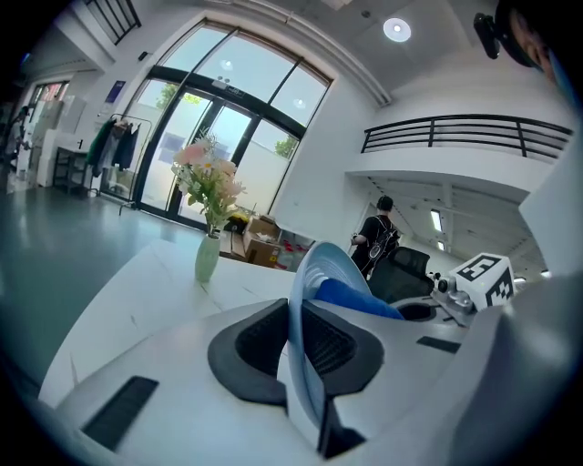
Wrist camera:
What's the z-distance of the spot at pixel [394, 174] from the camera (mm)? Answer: Depth: 1961 mm.
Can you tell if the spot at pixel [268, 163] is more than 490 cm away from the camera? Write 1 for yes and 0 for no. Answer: 0
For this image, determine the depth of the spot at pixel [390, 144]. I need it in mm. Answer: That's 2158 mm.
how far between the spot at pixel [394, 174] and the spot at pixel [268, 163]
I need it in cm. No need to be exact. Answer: 232 cm
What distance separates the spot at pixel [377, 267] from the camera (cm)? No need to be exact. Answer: Somewhere near 106 cm.
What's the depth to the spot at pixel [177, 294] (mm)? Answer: Roughly 236 mm.
